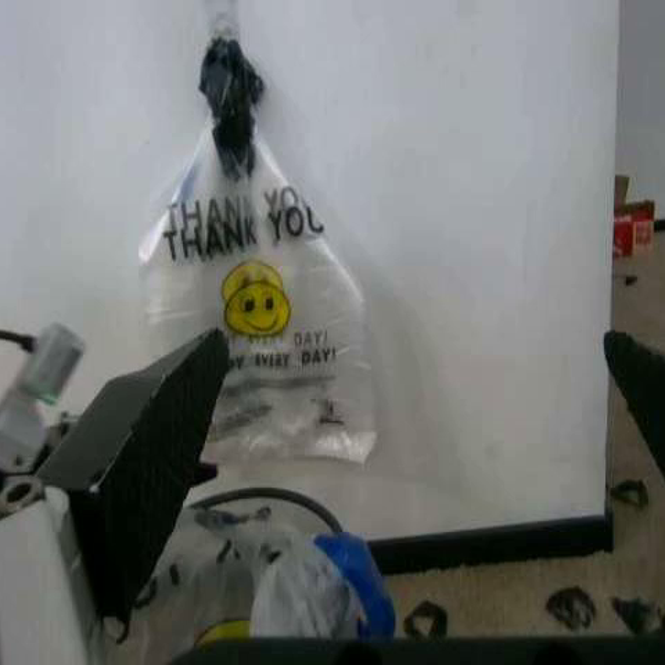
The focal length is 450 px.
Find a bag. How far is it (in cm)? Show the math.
Position in the image: (237, 259)
Edges: (144, 297), (318, 218)
Size in the image = sqrt((318 - 144)**2 + (297 - 218)**2) = 191 px
Actual size ~ 25.1 cm
Distance = focal length * actual size / size in the image = 450 * 25.1 / 191 = 59.1 cm
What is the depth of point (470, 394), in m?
0.68
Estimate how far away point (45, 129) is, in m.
0.61
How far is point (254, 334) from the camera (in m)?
0.64
